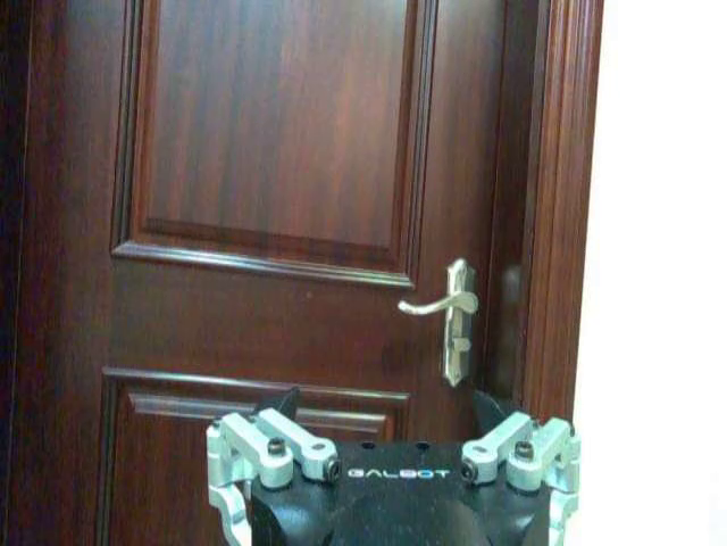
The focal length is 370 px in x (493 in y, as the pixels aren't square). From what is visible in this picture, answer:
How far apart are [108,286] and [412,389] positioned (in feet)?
1.48

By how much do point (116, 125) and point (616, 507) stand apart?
79.7 cm

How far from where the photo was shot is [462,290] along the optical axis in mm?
552

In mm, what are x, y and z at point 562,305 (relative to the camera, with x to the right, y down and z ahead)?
(244, 28, 458)

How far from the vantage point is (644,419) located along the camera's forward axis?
49.8 centimetres

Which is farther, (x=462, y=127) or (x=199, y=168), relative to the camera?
(x=462, y=127)

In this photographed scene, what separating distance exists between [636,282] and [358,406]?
41.0 centimetres

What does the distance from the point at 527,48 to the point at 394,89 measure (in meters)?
0.19

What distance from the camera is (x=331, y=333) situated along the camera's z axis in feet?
1.78

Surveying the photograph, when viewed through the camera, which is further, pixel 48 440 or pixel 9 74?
pixel 48 440

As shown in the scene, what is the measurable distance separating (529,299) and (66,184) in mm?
636

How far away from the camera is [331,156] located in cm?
54.3

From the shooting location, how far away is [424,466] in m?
0.13

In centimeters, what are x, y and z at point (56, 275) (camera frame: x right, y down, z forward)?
(-43.3, 0.0, 50.2)

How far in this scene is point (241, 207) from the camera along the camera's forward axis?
20.85 inches

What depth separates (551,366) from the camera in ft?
1.50

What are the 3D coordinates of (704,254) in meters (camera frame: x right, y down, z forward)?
(0.468, -0.023, 0.505)

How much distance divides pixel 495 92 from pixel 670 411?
0.42m

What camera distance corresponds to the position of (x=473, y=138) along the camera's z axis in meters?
0.56

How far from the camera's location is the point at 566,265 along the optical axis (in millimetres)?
458
